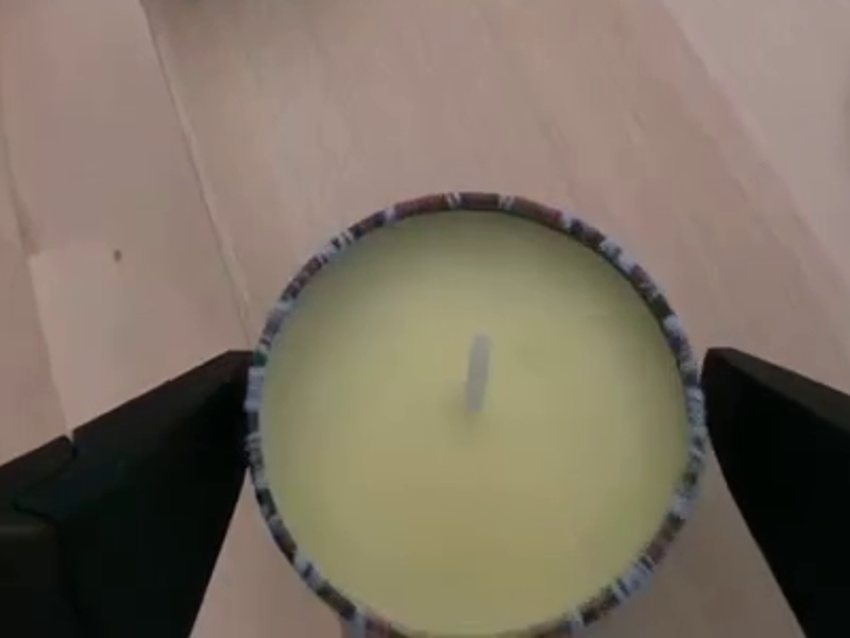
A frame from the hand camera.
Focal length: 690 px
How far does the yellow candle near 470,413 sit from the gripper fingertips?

Something like 1.9 cm.

